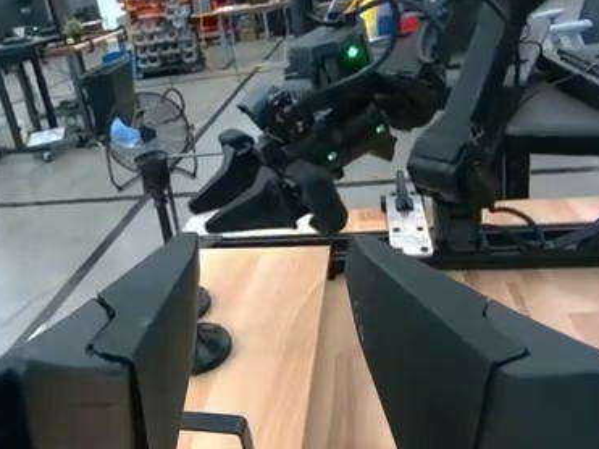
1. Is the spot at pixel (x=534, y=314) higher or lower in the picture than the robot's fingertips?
Lower
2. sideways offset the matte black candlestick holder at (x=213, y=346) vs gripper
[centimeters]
Left 2.4 centimeters
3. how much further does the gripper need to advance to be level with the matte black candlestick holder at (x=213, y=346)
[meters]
0.315 meters
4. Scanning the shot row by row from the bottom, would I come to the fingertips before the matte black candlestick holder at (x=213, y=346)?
No
